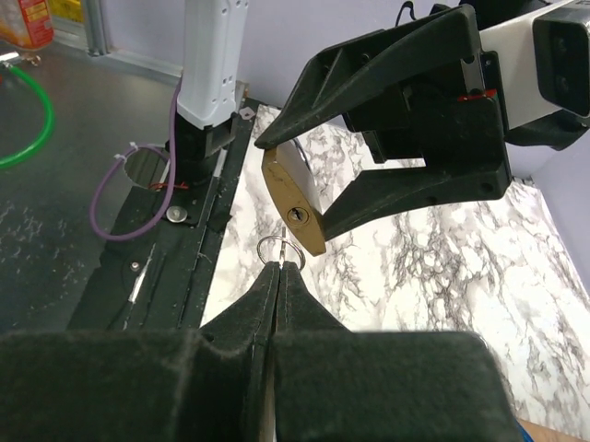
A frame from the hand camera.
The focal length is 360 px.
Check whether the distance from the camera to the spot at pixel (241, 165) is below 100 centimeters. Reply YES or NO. YES
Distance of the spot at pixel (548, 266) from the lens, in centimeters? I'd say 72.3 centimeters.
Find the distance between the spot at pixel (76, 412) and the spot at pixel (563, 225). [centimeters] Straight line: 99.1 centimeters.
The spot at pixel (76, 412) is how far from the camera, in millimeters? Roughly 30 millimeters from the viewpoint.
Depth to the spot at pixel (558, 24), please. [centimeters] Maybe 15.8 centimeters.
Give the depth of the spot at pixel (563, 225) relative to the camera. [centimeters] The camera is 80.5 centimeters from the spot at pixel (563, 225).
